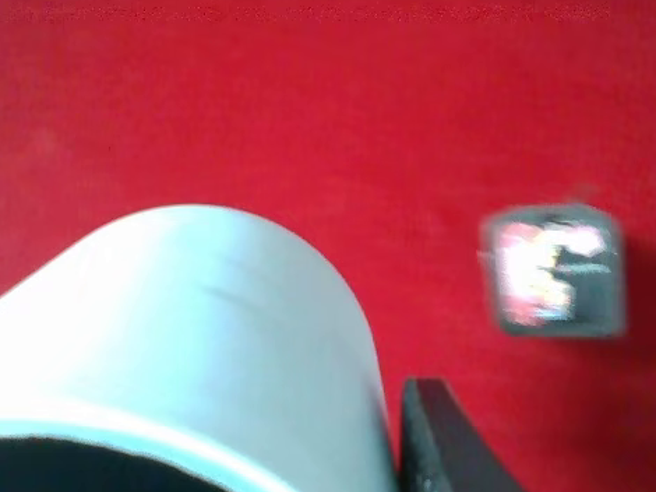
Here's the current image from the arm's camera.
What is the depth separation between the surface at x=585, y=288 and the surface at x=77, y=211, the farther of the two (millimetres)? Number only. 107
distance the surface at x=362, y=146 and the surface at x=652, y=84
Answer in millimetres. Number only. 124
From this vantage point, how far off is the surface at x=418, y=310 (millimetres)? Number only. 365
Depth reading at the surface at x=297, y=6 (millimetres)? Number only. 371
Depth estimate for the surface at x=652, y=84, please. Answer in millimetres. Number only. 350
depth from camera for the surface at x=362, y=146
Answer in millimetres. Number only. 368
